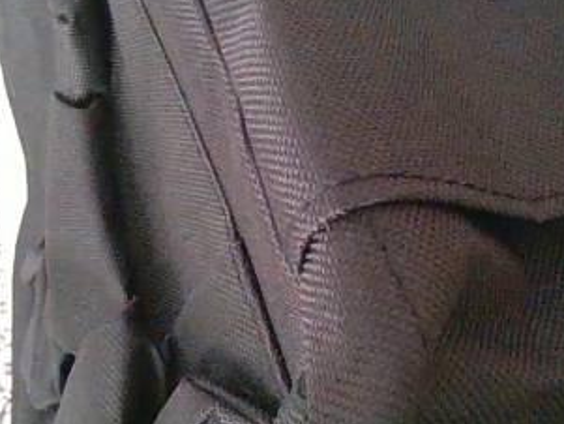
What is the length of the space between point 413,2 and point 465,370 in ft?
0.195

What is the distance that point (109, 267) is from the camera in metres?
0.190

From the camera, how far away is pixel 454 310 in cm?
9.8

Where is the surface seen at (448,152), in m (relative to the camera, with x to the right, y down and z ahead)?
(0.023, -0.008, 0.099)

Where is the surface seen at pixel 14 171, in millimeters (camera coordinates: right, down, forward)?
(-275, -42, 803)

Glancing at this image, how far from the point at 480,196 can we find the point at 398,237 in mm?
16

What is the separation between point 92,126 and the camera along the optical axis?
0.612 ft

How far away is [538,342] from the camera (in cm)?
10.7

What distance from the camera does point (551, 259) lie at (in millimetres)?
112

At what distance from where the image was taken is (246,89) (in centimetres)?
10.6

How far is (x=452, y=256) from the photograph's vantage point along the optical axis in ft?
0.304

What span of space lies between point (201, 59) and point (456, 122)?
0.045 m

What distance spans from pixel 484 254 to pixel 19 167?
769 millimetres

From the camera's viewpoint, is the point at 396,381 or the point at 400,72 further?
the point at 400,72

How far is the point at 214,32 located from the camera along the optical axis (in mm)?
117

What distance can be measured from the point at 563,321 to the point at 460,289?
0.084 feet

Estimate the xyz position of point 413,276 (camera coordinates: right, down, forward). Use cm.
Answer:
(1.6, 0.8, 8.8)

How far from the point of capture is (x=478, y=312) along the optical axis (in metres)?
0.102

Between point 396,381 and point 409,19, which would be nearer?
point 396,381
